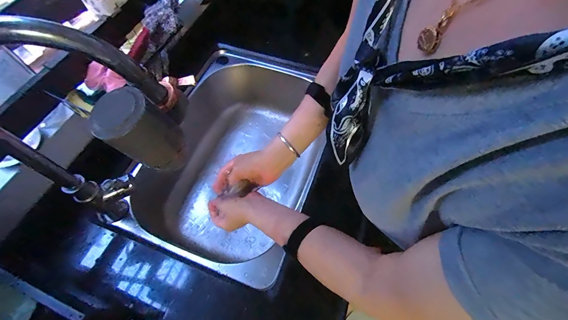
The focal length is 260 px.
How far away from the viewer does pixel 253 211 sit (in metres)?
0.414

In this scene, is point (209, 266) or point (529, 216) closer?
point (529, 216)

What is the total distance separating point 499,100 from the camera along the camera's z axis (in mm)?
117

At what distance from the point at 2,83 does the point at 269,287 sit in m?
0.566

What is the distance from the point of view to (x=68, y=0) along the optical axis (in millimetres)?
601

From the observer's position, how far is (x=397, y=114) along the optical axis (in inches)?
6.87

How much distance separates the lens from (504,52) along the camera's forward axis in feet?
0.333

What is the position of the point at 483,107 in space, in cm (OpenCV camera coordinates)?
(9.3, -2.4, 12.3)

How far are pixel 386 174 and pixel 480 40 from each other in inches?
3.81

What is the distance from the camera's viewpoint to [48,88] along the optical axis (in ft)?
1.382

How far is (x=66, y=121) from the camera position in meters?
0.504

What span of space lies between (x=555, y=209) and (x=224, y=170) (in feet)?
1.440

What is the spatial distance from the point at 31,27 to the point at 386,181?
332 mm

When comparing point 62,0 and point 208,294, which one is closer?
point 208,294

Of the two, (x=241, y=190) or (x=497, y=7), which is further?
(x=241, y=190)

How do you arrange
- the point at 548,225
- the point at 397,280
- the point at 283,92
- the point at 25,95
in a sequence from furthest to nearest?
the point at 283,92, the point at 25,95, the point at 397,280, the point at 548,225

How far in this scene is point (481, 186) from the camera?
0.128 meters

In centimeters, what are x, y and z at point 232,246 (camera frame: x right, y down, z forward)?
(-13.5, 22.6, 68.6)

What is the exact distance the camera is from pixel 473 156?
0.127 m

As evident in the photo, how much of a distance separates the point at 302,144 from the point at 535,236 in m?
0.347

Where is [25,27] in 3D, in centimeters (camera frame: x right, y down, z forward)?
(-23.0, -11.8, 23.4)

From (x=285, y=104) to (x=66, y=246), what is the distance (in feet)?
2.182

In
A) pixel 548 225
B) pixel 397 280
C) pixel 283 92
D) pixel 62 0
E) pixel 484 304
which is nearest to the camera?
pixel 548 225
